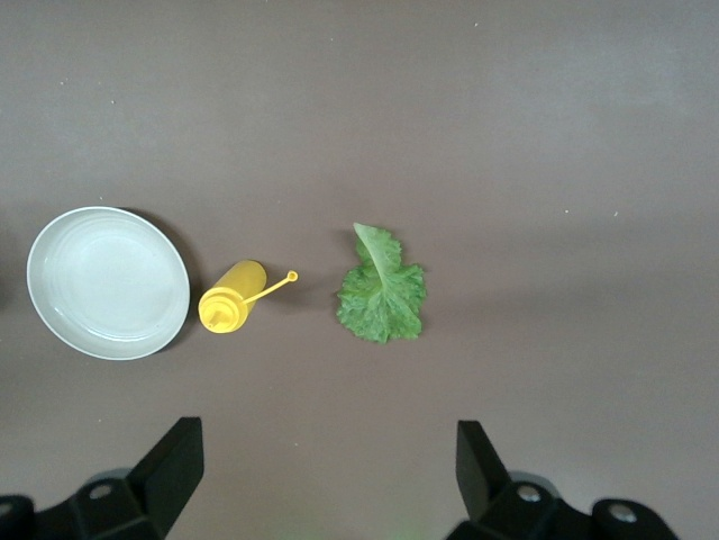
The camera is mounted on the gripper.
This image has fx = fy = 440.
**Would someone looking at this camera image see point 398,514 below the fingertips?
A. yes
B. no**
A

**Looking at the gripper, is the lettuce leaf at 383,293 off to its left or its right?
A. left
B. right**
B

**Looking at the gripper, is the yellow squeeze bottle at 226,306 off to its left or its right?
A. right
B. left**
B

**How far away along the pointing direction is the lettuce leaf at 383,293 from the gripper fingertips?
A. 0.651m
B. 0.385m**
B

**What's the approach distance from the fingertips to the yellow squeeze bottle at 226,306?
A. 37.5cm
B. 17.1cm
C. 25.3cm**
C

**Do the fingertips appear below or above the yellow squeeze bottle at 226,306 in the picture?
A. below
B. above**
A

